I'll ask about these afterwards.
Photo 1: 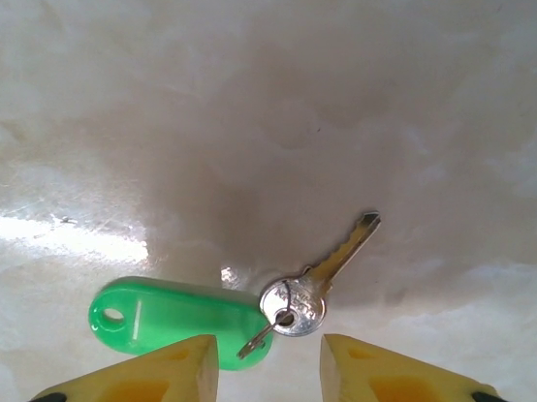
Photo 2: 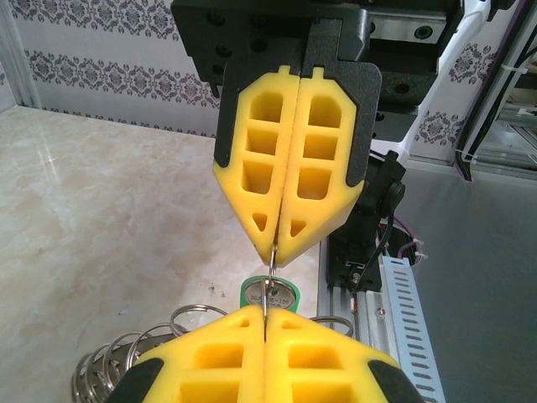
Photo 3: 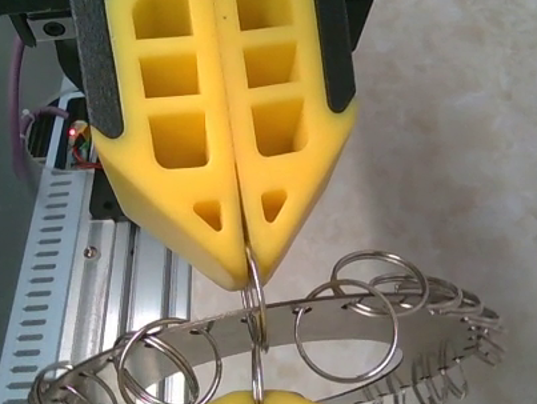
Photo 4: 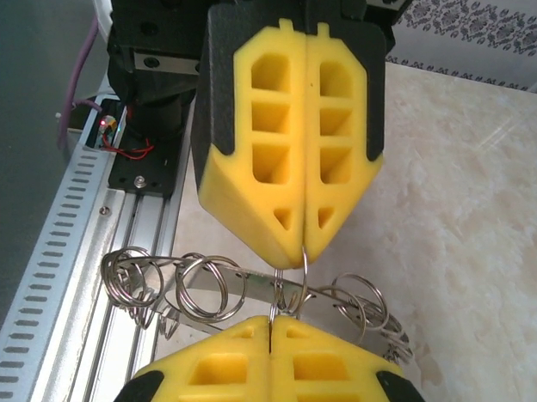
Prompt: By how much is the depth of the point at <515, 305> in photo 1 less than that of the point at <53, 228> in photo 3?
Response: 296 mm

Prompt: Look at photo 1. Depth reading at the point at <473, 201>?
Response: 96 mm

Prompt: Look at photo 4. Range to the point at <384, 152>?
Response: 500 mm

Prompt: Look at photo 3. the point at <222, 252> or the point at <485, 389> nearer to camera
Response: The point at <222, 252>

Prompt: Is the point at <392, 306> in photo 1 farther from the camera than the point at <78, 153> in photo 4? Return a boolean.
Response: False

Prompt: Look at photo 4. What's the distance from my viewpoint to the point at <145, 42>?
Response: 113 mm

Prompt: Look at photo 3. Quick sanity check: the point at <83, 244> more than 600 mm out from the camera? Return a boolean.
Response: False

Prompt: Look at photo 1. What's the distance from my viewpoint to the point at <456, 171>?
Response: 92 mm

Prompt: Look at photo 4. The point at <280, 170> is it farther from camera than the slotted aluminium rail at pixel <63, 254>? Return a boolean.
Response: False

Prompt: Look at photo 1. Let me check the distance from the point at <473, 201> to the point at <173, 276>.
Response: 79 mm

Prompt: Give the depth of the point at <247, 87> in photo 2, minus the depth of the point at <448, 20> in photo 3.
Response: -408 mm

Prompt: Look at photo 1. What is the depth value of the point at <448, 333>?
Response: 111 mm

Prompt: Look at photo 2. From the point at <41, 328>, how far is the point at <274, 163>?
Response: 359 mm

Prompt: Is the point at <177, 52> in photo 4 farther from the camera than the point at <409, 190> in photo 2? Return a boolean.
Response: False

